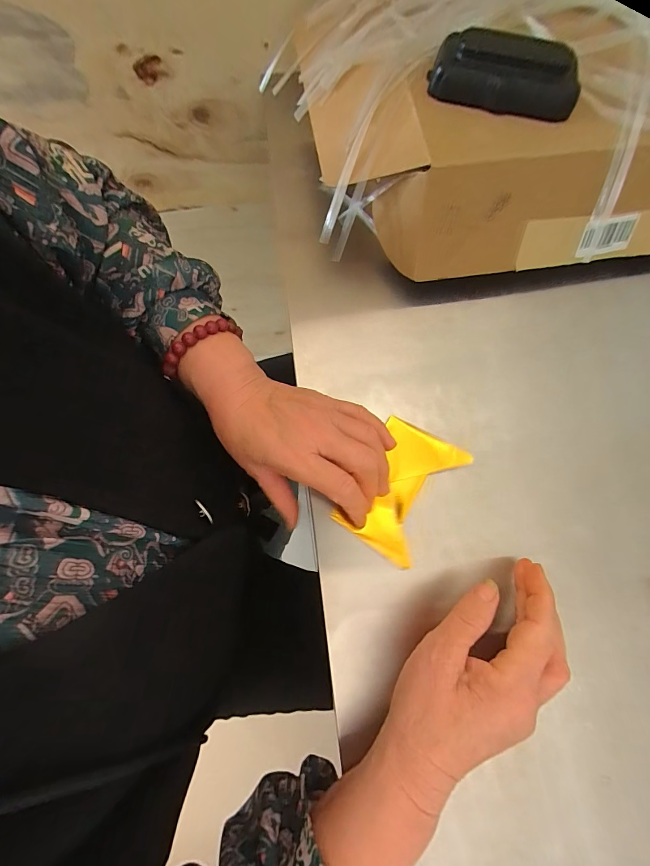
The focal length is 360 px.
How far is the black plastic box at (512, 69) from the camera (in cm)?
27.1
